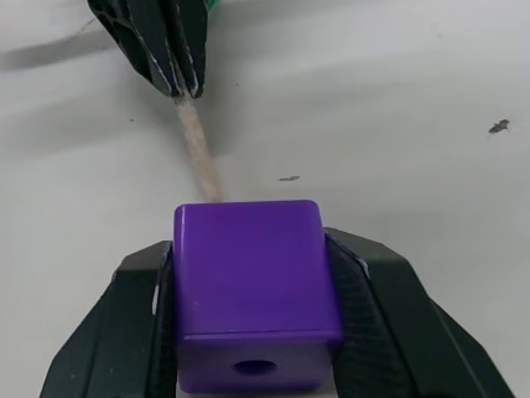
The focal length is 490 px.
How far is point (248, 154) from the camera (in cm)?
13.5
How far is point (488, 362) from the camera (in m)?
0.062
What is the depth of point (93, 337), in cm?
6.8
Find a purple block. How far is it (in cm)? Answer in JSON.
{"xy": [256, 310], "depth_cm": 7.9}
